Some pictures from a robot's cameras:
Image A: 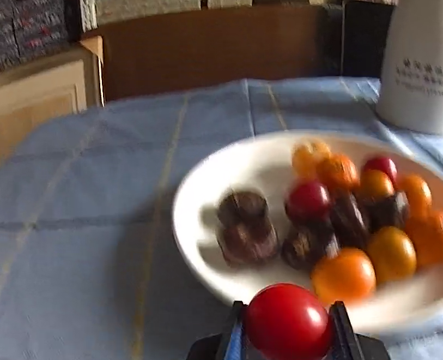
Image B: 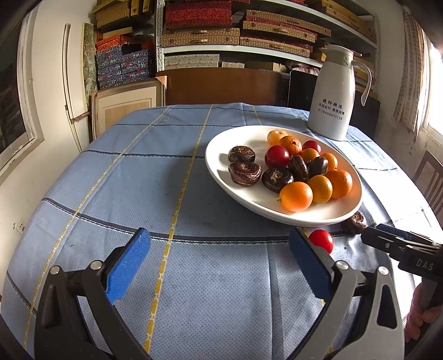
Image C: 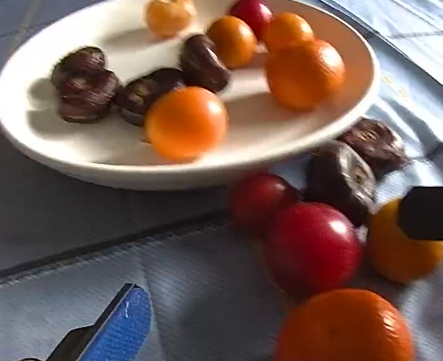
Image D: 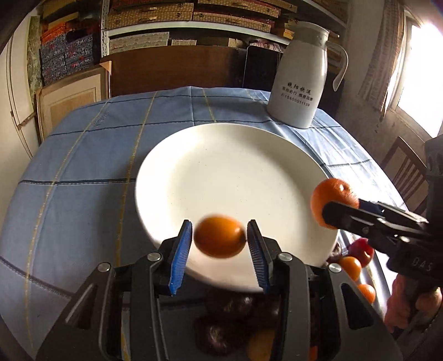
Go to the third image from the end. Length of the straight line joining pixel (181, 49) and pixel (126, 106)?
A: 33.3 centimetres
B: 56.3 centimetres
B
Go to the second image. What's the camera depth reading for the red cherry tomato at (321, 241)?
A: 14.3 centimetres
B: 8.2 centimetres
A
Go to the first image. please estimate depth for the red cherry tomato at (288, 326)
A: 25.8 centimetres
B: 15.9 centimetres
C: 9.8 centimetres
C
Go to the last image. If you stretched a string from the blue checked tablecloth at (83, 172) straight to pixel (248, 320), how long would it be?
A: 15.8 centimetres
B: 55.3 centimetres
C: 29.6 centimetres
C
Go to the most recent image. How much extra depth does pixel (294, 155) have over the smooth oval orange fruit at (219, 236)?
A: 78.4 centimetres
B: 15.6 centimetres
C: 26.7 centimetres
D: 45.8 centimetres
B
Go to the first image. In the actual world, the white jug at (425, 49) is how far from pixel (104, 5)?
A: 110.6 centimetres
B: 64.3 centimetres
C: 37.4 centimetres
A
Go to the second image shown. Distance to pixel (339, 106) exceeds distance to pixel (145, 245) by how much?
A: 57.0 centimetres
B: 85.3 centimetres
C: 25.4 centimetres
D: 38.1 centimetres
C
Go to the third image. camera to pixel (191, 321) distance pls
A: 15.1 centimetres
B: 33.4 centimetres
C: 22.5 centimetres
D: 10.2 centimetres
A
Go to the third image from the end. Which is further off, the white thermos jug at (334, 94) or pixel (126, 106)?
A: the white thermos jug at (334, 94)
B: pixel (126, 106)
B
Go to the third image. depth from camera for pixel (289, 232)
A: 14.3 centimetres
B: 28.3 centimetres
A
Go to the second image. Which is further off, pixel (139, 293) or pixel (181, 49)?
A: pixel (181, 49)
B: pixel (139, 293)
A
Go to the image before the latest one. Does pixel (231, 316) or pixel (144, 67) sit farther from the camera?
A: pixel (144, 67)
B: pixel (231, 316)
A
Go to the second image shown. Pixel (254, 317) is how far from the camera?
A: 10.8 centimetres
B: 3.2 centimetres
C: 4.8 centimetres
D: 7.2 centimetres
A
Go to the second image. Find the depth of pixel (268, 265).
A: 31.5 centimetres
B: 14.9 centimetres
B
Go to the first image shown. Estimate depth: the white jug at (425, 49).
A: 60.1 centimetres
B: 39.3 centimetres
B
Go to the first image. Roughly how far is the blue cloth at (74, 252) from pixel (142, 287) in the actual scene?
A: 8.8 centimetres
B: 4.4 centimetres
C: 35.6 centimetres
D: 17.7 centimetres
A
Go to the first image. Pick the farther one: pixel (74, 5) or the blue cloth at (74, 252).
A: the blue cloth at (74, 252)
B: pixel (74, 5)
B
